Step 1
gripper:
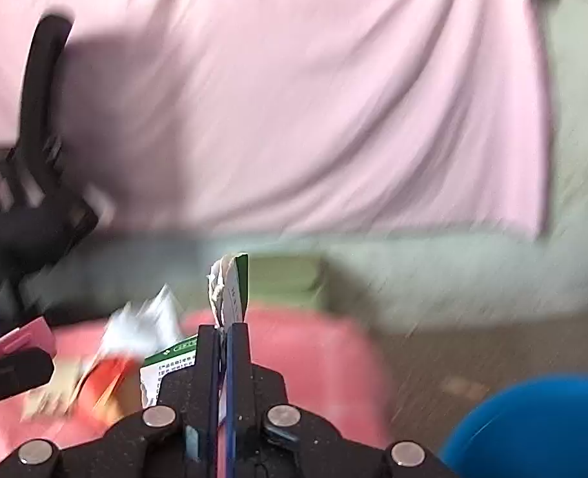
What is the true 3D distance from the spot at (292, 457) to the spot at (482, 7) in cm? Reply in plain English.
Straight line: 107 cm.
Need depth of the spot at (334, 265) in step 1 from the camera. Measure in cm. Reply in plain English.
About 113 cm from the camera.
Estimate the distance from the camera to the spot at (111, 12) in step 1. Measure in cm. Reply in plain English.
Looks like 86 cm.
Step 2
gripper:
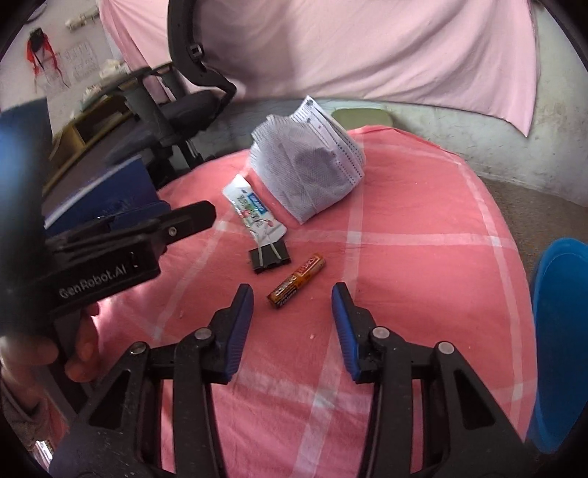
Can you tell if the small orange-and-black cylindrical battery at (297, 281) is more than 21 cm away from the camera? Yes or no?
no
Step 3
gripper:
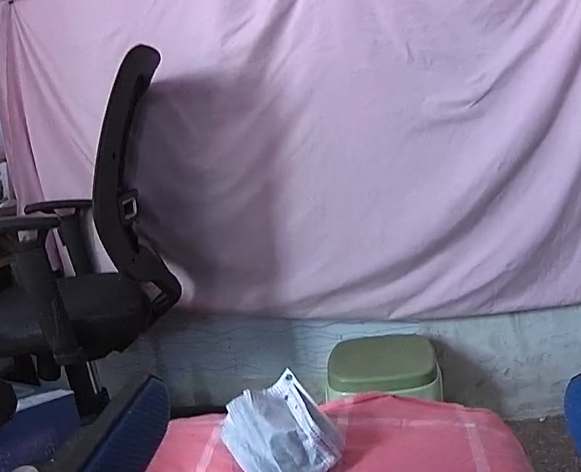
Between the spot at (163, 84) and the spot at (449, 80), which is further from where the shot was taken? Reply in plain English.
The spot at (163, 84) sits farther back.
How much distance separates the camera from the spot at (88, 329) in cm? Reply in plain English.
Around 76 cm.
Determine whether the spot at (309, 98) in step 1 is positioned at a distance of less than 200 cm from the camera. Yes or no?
yes
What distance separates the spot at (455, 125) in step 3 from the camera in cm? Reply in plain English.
Around 93 cm.
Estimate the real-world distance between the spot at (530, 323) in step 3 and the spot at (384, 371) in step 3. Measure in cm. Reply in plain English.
Roughly 41 cm.
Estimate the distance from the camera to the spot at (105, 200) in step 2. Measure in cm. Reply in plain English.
Somewhere near 17 cm.
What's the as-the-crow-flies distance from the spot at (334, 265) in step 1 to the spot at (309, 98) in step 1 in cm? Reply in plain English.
It comes to 47 cm.
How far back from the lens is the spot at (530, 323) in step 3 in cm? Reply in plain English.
Depth: 98 cm.
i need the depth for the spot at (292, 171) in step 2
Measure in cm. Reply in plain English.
15 cm, roughly.
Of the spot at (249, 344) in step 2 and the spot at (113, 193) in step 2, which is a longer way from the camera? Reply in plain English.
The spot at (113, 193) in step 2 is the more distant one.
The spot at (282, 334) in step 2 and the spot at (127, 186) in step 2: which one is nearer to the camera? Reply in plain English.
the spot at (282, 334) in step 2
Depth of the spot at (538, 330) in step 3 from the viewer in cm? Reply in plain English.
The camera is 98 cm from the spot at (538, 330) in step 3.
